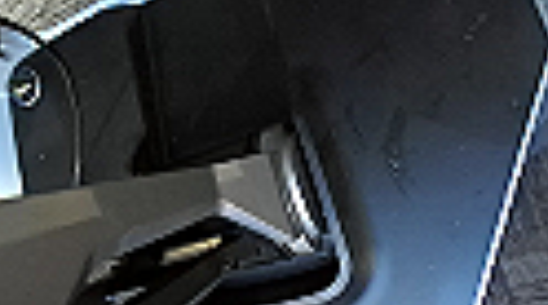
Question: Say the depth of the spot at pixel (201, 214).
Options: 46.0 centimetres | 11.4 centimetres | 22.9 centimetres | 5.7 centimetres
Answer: 22.9 centimetres

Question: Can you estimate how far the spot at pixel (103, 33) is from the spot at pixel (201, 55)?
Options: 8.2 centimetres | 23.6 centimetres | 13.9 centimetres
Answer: 13.9 centimetres

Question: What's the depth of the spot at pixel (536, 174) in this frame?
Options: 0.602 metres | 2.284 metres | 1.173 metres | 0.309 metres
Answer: 0.602 metres

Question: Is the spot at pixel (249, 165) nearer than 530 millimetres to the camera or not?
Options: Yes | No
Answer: Yes

